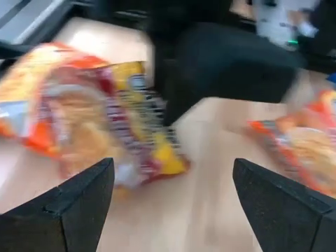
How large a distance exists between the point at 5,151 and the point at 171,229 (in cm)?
16.6

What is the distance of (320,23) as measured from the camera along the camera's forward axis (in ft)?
1.017

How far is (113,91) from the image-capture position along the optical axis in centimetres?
20.7

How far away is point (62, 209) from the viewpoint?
58mm

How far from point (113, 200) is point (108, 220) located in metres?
0.016

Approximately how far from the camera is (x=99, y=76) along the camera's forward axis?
0.691 feet

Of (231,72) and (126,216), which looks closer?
(231,72)

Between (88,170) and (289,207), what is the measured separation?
0.232 ft

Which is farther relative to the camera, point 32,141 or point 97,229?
point 32,141

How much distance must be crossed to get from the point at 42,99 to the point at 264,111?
0.244 meters

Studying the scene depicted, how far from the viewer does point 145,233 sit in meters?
0.181

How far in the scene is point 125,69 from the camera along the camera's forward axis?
0.222 m

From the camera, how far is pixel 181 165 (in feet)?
0.664

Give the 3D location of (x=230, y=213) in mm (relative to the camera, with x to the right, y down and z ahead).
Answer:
(55, 77, 202)

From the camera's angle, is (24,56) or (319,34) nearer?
(24,56)

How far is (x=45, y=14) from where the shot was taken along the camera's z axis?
30.1cm

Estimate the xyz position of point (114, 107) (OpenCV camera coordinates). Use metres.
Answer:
(-0.048, -0.016, 0.199)
